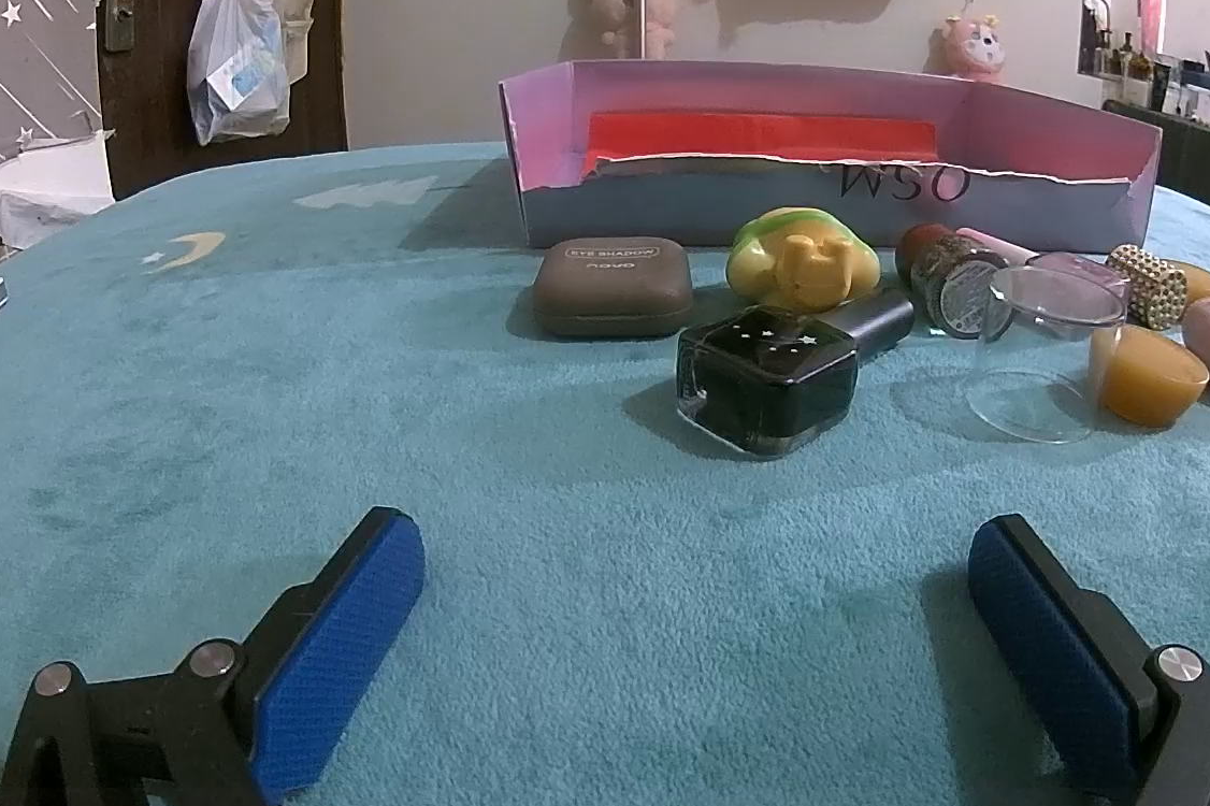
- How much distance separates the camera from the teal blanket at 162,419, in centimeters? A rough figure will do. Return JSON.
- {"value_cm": 14}
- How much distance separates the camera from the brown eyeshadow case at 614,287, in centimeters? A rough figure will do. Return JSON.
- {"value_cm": 19}
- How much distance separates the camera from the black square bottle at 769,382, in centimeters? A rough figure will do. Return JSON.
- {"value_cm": 14}
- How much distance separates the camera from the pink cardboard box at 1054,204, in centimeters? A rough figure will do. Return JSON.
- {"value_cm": 27}
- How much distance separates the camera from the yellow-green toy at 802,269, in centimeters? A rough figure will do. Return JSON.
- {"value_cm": 19}
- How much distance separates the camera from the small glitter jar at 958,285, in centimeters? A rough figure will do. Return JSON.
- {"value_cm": 20}
